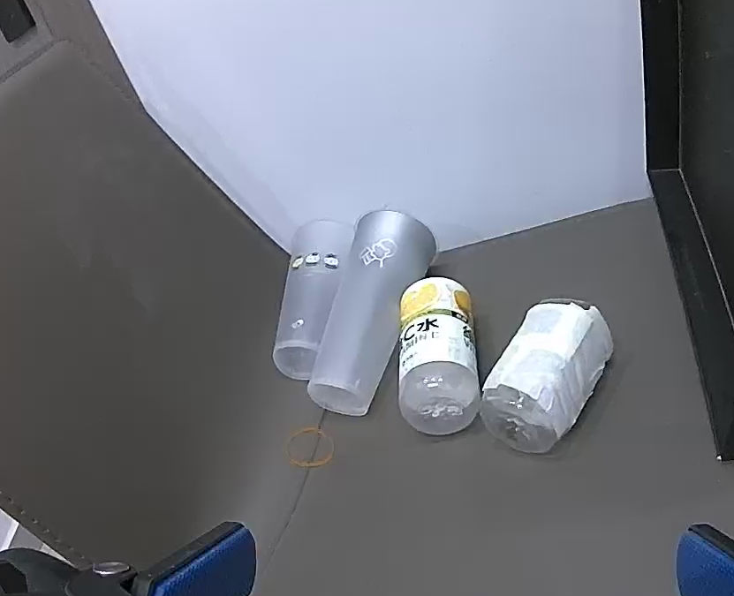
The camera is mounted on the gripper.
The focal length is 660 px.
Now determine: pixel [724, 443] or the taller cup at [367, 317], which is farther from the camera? taller cup at [367, 317]
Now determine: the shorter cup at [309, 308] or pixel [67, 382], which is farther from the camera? shorter cup at [309, 308]
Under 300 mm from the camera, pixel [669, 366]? No.
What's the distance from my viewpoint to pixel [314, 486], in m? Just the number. 0.511
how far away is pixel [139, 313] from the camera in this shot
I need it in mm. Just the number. 531
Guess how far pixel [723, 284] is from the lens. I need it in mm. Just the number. 465
